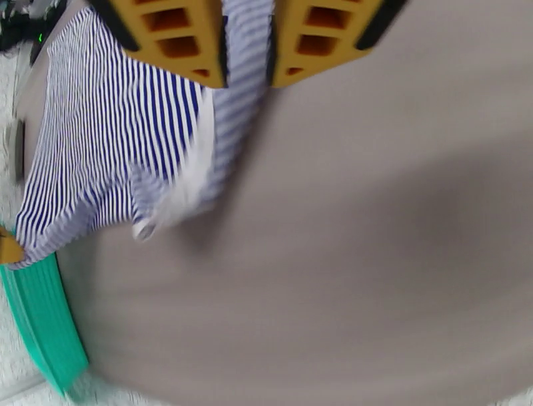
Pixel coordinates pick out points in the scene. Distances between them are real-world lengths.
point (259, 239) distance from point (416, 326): 5.2 inches
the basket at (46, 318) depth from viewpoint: 13.8 inches
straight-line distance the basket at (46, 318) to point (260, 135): 19.0 inches
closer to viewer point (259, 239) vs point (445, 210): point (445, 210)
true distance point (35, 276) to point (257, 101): 18.3 inches
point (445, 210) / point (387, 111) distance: 2.7 inches
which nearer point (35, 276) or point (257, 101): point (257, 101)
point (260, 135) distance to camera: 7.5 inches
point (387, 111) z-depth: 5.8 inches
